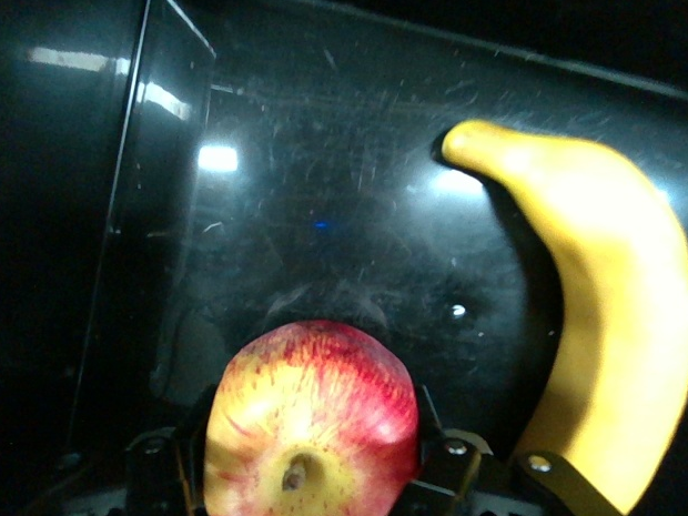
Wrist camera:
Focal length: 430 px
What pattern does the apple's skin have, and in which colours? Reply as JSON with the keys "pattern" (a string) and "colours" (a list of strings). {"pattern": "streaked", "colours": ["red", "yellow"]}
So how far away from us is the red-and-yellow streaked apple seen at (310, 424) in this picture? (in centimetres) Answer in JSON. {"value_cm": 11.0}
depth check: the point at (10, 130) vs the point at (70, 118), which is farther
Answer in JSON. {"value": "point at (70, 118)"}
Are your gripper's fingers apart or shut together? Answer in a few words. Apart, around the apple.
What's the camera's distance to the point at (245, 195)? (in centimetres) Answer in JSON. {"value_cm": 17.6}
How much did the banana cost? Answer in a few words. Can't tell from the photo.
